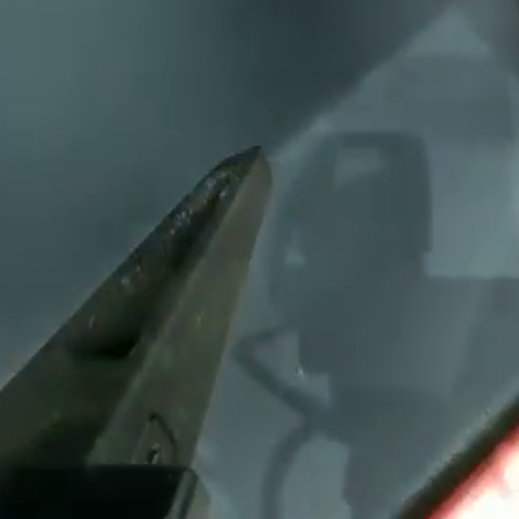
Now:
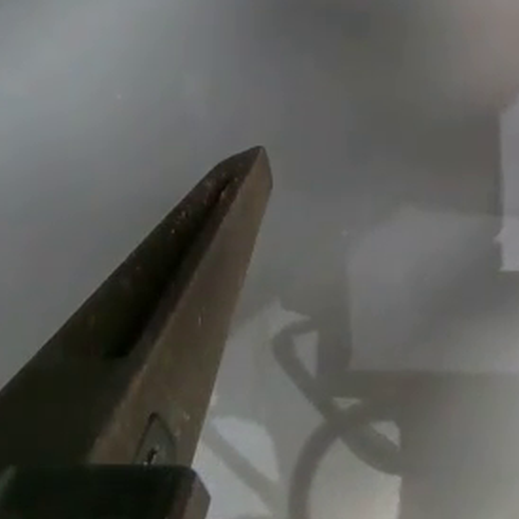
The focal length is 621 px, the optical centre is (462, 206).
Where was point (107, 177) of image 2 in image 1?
[147, 41]
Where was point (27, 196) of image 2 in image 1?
[77, 57]
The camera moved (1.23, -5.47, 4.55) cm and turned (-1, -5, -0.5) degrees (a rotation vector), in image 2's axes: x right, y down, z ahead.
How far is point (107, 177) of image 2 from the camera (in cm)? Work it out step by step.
In image 1: (147, 41)
Lens distortion: small
Corrected for the turn = (147, 41) rotated by (1, 5, 0.5) degrees = (213, 34)
Disparity in y = 34 - 177 = -143 px
Pixels from centre = 34 - 206 = -172 px
Depth = (focal length · move down - pixels from centre · move ahead) / disparity = (621 · (-5.47) - (-172) · 4.55) / (-143) = (-3396.87 - (-782.6)) / (-143) = -2614.27 / (-143) = 18.3 cm
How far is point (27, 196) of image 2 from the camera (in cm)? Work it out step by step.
In image 1: (77, 57)
Lens distortion: too large to triangulate
Depth ≈ 18.2 cm
